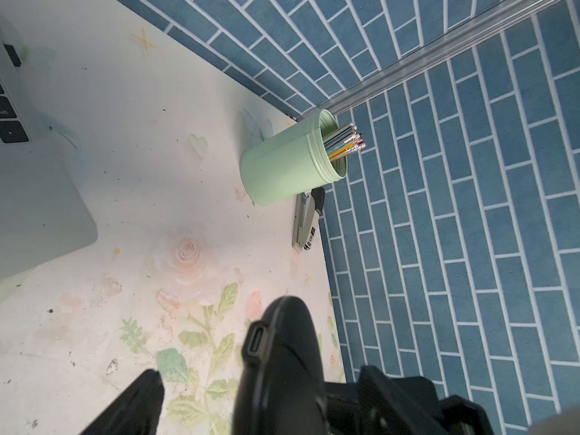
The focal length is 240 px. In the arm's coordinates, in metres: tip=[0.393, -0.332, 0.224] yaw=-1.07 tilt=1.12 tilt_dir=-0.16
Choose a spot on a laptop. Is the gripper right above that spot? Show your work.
Laptop: at (5, 216)
Where the gripper would land: (76, 343)
Offset right in the image ≈ -0.067 m
Offset up in the image ≈ 0.089 m
Image right, in the arm's axes = (cos(yaw), sin(yaw)) = (cos(-1.07), sin(-1.07)) = (0.480, -0.877)
Image up, in the arm's axes = (-sin(yaw), cos(yaw)) = (0.877, 0.480)
Move = offset right * image right + offset up * image up = -0.067 * (0.480, -0.877) + 0.089 * (0.877, 0.480) = (0.046, 0.101) m
New position = tip + move = (0.393, -0.332) + (0.046, 0.101) = (0.439, -0.231) m
Length of the move = sqrt(0.046^2 + 0.101^2) = 0.111 m
Lined up (within 0.02 m)? 0.111 >= 0.02, so no
